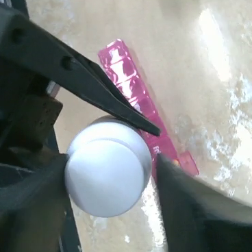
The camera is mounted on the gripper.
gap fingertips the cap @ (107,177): 2.1 centimeters
